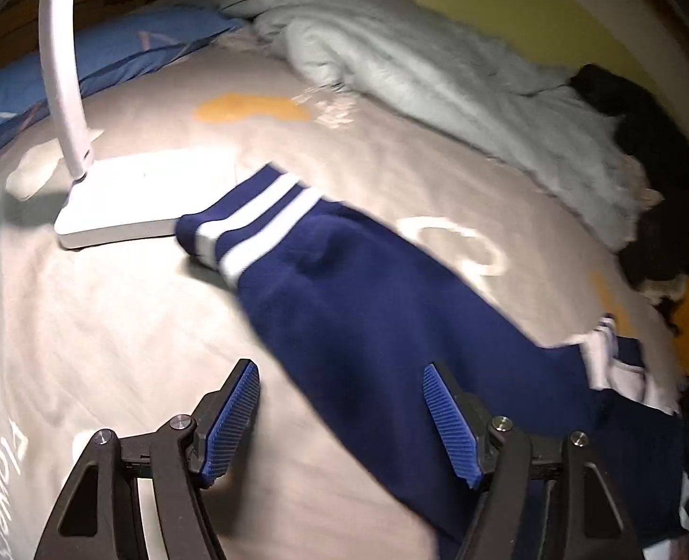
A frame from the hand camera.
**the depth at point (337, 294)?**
That's 14.2 cm.

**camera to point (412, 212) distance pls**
25.9 cm.

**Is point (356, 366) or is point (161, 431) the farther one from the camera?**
Point (356, 366), by depth.

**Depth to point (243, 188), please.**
It's 16.1 cm away.

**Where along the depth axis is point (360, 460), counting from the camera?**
Depth: 11.4 cm.

